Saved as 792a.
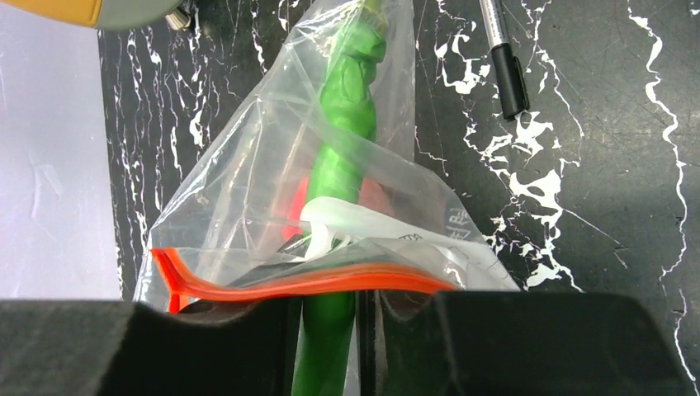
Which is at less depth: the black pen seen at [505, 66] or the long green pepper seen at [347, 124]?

long green pepper

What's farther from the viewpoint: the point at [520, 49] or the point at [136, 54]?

point at [136, 54]

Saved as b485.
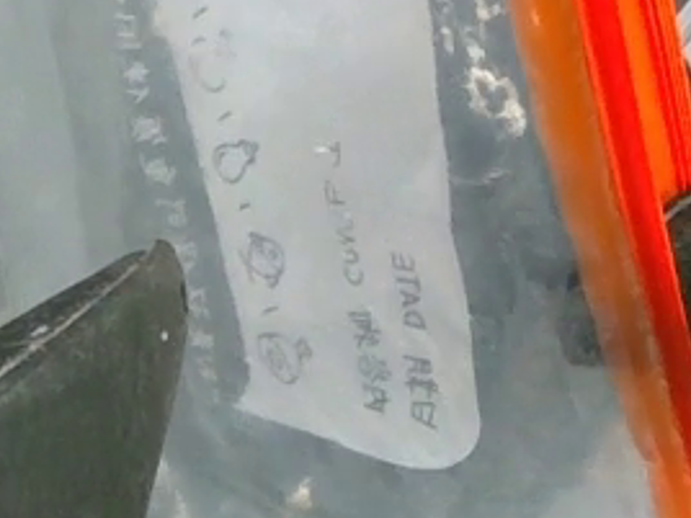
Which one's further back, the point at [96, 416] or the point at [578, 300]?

point at [578, 300]

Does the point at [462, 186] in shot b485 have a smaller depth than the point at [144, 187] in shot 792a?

yes

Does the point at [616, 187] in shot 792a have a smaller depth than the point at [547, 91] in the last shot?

no

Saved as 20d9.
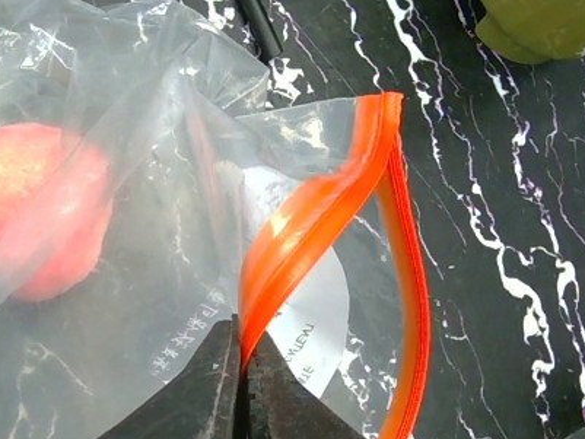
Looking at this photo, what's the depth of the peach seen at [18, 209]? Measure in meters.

0.294

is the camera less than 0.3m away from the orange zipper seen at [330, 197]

yes

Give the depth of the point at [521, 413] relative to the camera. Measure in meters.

0.406

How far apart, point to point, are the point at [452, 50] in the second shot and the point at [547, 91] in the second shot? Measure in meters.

0.014

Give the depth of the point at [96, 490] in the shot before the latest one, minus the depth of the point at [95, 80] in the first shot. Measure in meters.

-0.459

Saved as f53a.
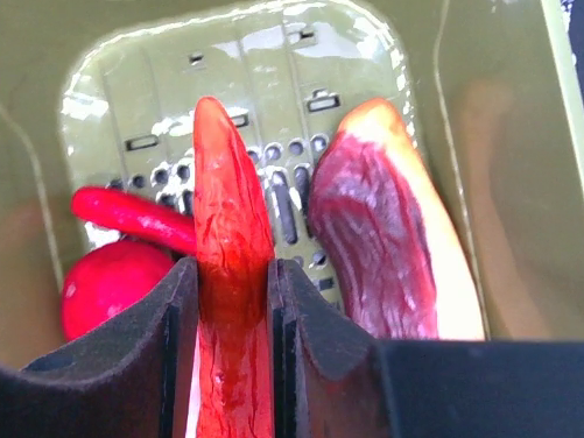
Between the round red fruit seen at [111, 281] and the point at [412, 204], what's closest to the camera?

round red fruit seen at [111, 281]

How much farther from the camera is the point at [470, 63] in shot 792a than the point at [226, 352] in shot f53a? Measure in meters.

0.096

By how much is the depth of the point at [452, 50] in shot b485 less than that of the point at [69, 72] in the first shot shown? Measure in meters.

0.419

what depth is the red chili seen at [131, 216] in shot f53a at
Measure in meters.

0.313

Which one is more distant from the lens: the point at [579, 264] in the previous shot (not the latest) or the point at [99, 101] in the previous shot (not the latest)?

point at [579, 264] in the previous shot (not the latest)

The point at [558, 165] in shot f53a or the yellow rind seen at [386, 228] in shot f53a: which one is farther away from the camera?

yellow rind seen at [386, 228] in shot f53a

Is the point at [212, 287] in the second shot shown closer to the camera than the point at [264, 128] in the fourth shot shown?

yes

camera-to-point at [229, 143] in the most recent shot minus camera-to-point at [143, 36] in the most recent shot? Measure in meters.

-0.194

